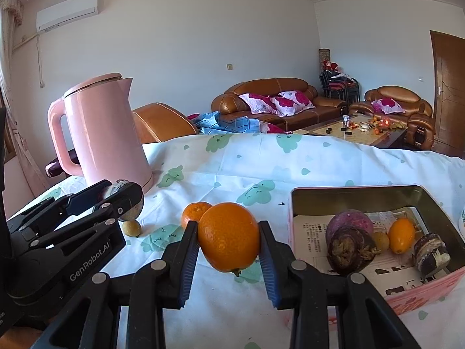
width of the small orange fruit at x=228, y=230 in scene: 0.033 meters.
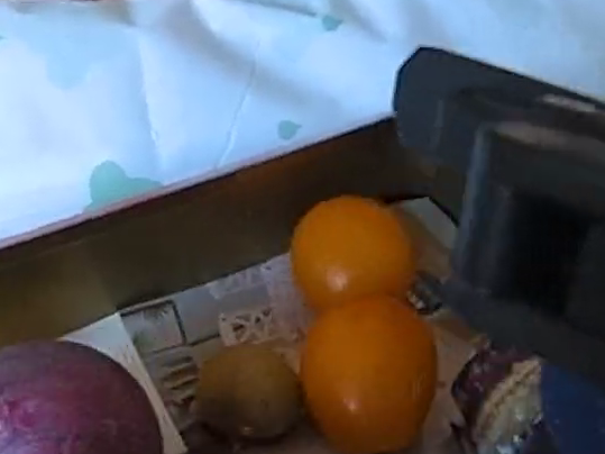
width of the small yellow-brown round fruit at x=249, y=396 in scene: 0.026 meters.
